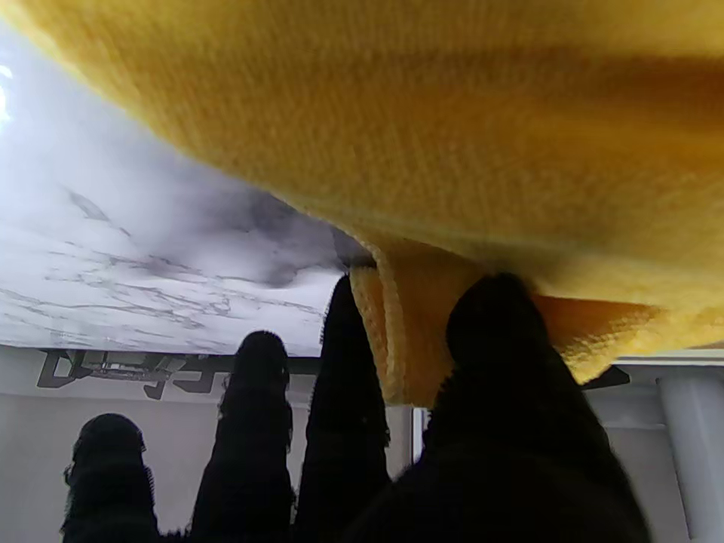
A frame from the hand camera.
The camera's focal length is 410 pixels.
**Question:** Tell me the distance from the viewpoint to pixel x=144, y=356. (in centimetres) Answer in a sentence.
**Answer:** Measured from the camera, pixel x=144, y=356 is 45.8 cm away.

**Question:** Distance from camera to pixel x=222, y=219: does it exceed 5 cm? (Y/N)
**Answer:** Y

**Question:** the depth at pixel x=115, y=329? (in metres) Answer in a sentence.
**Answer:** Pixel x=115, y=329 appears at a camera distance of 0.304 m.

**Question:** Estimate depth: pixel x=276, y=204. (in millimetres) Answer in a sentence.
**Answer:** Pixel x=276, y=204 appears at a camera distance of 97 mm.

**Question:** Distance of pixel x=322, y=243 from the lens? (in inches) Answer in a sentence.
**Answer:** Relative to the camera, pixel x=322, y=243 sits at a depth of 4.7 in.

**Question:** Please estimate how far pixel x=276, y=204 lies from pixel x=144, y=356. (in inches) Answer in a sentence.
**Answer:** A straight line from pixel x=276, y=204 to pixel x=144, y=356 would be 17.5 in long.

